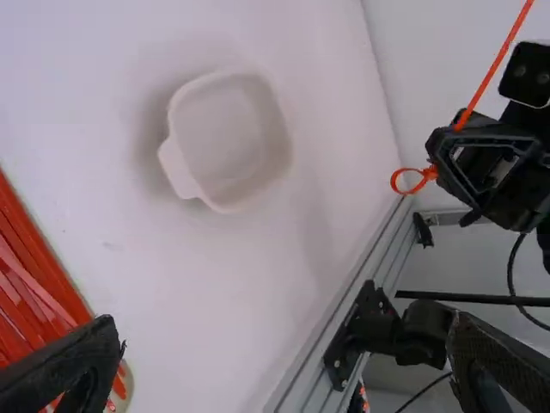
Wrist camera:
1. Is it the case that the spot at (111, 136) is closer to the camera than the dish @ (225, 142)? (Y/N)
Y
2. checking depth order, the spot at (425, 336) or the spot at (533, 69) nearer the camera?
the spot at (533, 69)
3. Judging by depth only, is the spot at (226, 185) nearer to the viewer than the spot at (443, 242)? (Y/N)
Y
